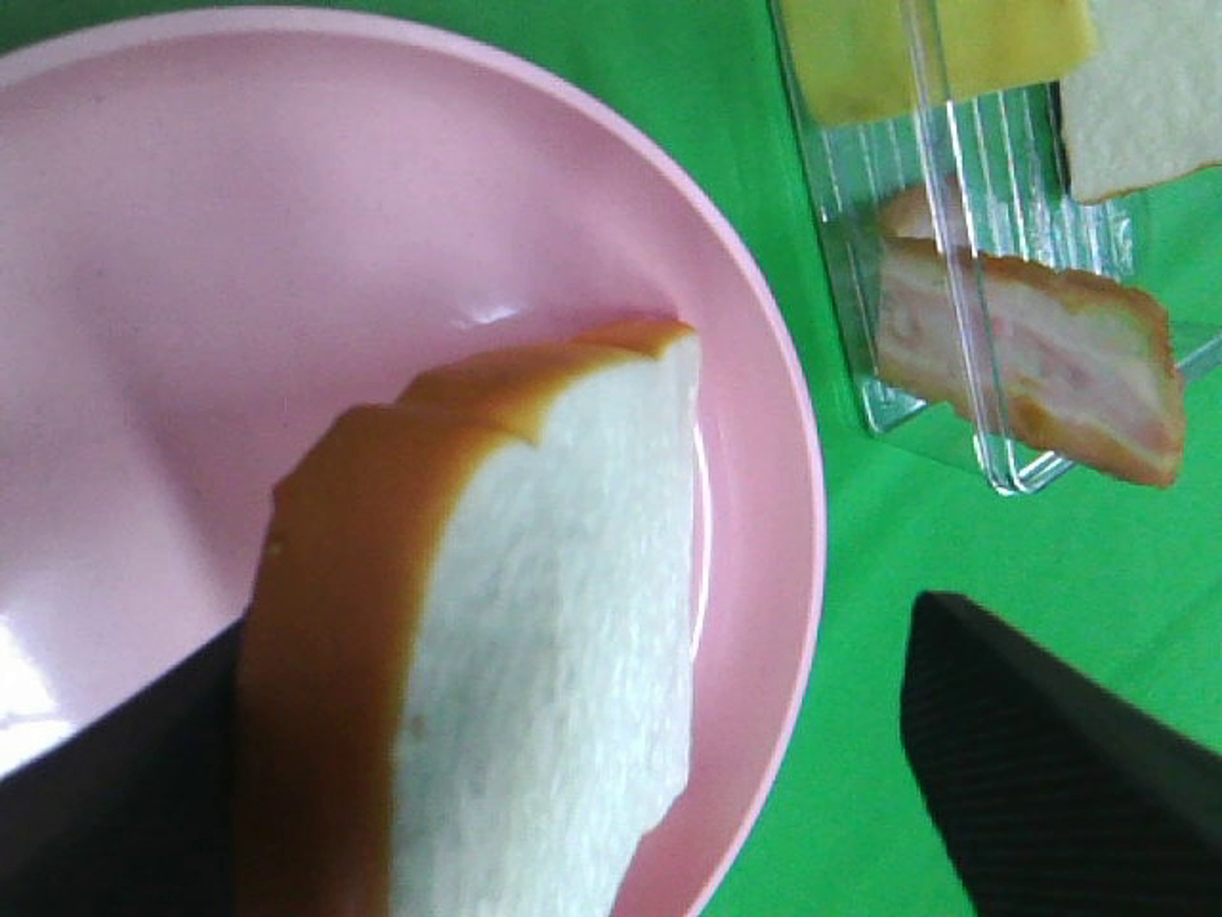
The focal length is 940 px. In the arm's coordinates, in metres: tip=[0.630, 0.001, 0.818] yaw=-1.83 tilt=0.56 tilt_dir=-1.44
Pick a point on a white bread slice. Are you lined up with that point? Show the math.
White bread slice: at (1142, 125)
Going straight down, the gripper lands at: (393, 511)
Gap right in the picture ≈ 0.214 m
Gap up in the picture ≈ 0.093 m
Picture right, in the arm's axes = (cos(yaw), sin(yaw)) = (cos(-1.83), sin(-1.83)) = (-0.256, -0.967)
Picture up, in the arm's axes = (-sin(yaw), cos(yaw)) = (0.967, -0.256)
Move = gap right · picture right + gap up · picture up = 0.214 · (-0.256, -0.967) + 0.093 · (0.967, -0.256) = (0.035, -0.231) m
Goal = tip + move = (0.630, 0.001) + (0.035, -0.231) = (0.665, -0.230) m
Length of the move = √(0.035² + (-0.231)²) = 0.234 m
Lined up (within 0.02 m)? 0.234 ≥ 0.02, so no
